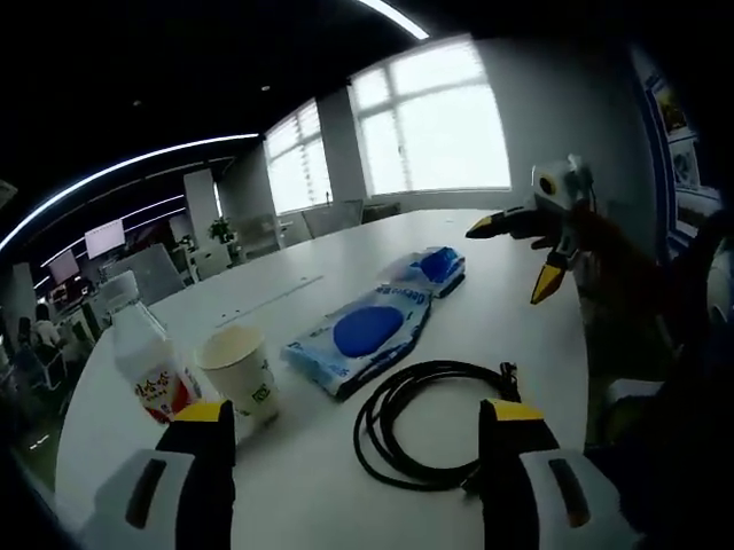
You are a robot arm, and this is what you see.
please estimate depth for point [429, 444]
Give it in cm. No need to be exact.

16

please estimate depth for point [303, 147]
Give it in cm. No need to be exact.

344

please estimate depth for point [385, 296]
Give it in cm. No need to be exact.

39

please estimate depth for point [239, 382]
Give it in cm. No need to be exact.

17

